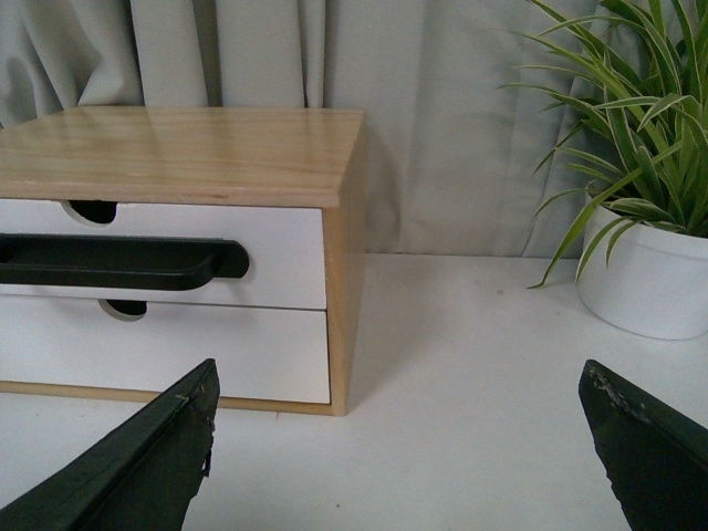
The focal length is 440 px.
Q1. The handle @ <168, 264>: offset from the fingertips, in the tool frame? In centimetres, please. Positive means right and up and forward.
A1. [-13.0, -7.0, 17.3]

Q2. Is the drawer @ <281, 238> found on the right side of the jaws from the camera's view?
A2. No

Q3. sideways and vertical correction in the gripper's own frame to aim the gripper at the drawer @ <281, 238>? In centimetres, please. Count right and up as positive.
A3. [-5.7, -5.8]

